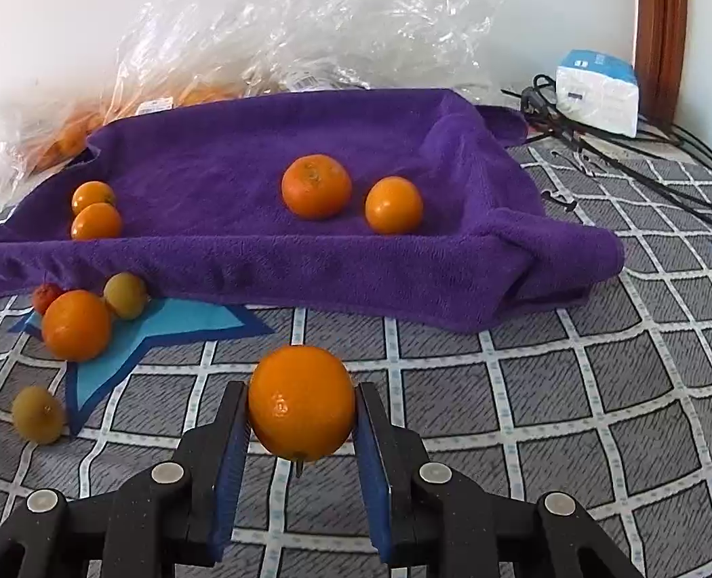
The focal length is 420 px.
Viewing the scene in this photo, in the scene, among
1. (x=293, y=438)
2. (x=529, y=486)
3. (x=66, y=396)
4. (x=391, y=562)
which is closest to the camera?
(x=391, y=562)

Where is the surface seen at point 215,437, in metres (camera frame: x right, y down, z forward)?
(-0.031, 0.034, 0.087)

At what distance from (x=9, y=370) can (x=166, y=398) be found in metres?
0.113

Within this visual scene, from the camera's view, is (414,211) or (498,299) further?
(414,211)

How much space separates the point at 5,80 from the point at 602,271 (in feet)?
2.441

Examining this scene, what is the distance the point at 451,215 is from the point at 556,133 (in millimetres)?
188

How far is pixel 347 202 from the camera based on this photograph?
0.243 meters

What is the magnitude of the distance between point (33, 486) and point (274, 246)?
0.524 ft

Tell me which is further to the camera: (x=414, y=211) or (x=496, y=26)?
(x=496, y=26)

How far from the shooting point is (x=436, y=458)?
14.4 cm

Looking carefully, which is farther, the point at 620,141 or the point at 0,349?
the point at 620,141

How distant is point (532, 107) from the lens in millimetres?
357

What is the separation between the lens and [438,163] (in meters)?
0.271

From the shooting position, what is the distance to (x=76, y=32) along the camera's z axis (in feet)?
1.269

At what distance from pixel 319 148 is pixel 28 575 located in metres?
0.321

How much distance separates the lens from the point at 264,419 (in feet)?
0.335

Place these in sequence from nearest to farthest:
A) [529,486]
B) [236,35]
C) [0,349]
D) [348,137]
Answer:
[529,486] → [0,349] → [348,137] → [236,35]

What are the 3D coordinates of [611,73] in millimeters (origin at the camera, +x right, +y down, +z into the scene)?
(258, -207, 314)

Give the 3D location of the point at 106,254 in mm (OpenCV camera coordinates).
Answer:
(-134, -19, 196)

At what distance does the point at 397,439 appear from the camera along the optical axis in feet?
0.304

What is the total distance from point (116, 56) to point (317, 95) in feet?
0.919

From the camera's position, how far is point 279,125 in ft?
1.112

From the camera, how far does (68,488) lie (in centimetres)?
13.1
